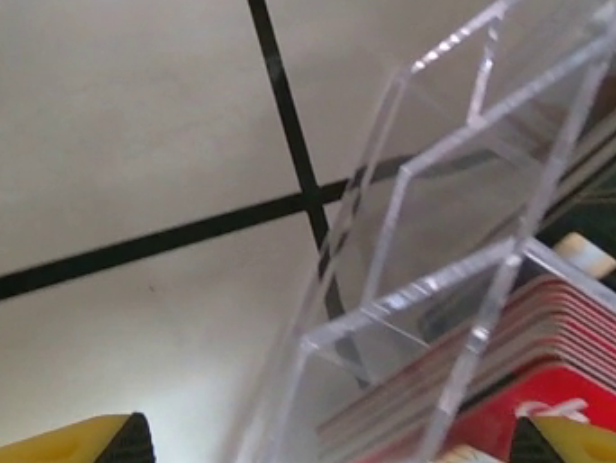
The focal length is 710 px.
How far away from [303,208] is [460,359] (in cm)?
5.0

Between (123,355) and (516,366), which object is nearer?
(516,366)

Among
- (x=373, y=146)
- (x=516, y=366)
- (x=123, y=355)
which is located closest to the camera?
(x=516, y=366)

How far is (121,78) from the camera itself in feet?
0.412

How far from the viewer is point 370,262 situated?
14.5 centimetres

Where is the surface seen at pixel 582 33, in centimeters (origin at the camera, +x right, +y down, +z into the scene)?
(4.2, -3.1, 10.7)

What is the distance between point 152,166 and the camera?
0.417 ft

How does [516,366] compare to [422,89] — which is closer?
[516,366]

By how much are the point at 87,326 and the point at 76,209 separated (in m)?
0.020

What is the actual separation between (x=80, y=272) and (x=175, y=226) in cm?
1.8

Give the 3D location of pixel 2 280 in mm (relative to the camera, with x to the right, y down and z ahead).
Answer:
(-49, 8, 114)

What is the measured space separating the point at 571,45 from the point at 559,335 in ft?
0.147

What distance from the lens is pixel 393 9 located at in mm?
155

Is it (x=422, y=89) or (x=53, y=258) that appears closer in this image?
(x=53, y=258)

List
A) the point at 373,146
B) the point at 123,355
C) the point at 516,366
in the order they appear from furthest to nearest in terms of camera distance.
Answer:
1. the point at 373,146
2. the point at 123,355
3. the point at 516,366

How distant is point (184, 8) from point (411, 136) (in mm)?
55

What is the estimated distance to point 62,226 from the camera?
0.119 metres

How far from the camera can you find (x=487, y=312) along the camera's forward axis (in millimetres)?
101

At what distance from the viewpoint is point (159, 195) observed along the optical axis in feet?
0.417

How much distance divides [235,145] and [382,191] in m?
0.034

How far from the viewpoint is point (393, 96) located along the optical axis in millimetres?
153

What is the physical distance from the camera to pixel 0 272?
11.4 centimetres

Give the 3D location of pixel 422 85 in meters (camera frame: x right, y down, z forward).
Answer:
(0.026, -0.033, 0.157)
